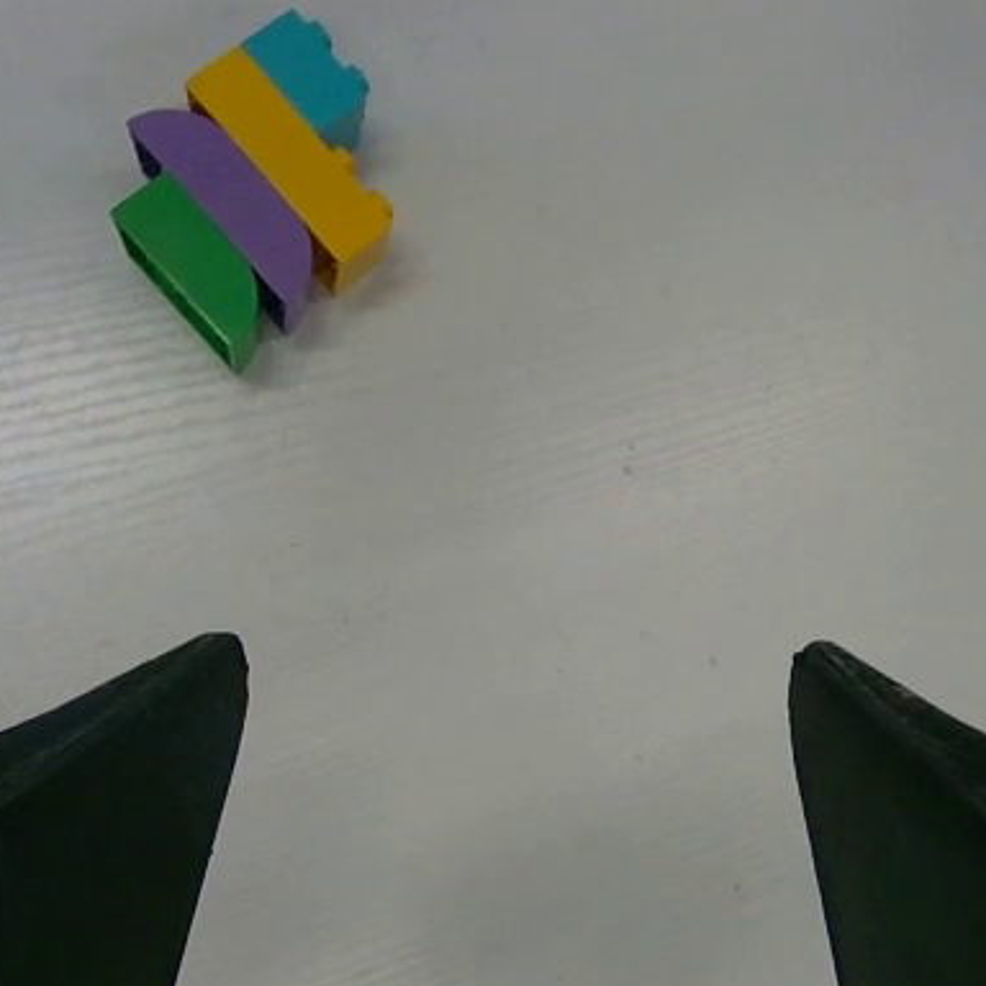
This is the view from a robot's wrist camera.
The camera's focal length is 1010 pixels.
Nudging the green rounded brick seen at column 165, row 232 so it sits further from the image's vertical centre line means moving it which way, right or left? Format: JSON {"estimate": "left"}
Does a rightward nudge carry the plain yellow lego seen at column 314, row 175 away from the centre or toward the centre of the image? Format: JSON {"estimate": "toward the centre"}
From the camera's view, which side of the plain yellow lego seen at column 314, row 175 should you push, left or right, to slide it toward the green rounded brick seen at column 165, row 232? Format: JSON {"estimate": "right"}
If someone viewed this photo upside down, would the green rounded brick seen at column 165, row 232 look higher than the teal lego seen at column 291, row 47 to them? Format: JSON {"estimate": "yes"}
